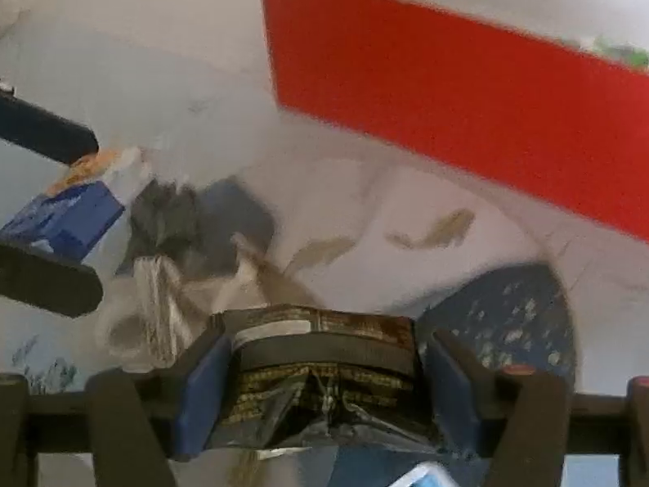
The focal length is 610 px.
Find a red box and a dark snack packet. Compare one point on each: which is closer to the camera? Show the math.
Red box: at (437, 24), depth ≈ 29.5 cm
Dark snack packet: at (311, 378), depth ≈ 13.6 cm
Depths: 13.6 < 29.5
Answer: dark snack packet
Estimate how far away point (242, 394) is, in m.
0.135
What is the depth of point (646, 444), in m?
0.066
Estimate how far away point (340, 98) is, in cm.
37.7
